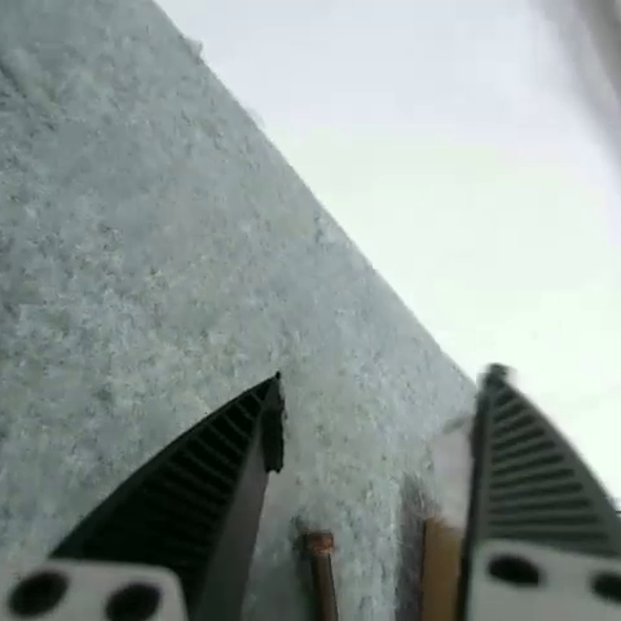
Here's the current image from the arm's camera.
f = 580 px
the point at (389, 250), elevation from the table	2.1 cm
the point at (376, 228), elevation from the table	2.4 cm
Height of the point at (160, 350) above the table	0.0 cm
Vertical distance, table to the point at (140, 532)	10.7 cm
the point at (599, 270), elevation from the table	15.4 cm
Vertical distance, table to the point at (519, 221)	12.0 cm
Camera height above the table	18.0 cm
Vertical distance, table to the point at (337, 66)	7.3 cm
